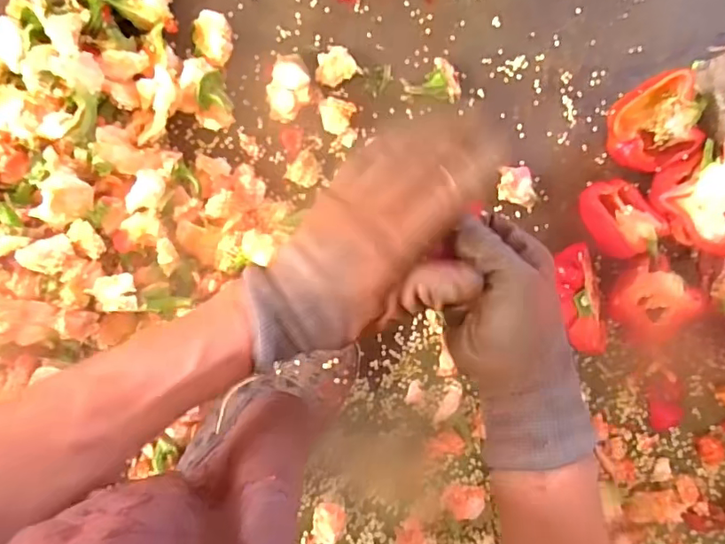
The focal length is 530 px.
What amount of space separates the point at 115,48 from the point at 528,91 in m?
0.380

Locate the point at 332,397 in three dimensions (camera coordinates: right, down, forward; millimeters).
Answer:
(-25, 107, 448)

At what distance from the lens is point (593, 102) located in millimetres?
528

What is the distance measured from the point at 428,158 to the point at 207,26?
0.229m

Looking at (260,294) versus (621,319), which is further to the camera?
(621,319)

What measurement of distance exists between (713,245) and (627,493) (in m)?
0.253

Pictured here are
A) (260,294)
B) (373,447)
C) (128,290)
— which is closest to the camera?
(260,294)

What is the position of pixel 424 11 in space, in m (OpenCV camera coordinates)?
(0.061, -0.253, 0.510)

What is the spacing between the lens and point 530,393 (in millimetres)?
293

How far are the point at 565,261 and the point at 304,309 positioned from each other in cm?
29.3

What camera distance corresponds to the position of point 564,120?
52.8 cm

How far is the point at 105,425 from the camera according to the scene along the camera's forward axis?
25.6 centimetres

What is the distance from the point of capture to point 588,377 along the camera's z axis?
0.515 m

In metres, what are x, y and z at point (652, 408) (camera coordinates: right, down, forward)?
(0.287, 0.135, 0.519)

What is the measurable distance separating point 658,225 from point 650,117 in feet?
0.334

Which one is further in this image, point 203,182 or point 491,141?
point 491,141

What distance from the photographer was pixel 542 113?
525mm

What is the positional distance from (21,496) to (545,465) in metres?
0.256

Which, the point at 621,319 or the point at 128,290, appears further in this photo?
the point at 621,319

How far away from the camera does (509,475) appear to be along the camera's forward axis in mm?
300

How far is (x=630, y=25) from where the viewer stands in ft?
1.769

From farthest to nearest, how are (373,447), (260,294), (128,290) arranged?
(373,447)
(128,290)
(260,294)

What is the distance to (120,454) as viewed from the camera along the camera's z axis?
0.260 m
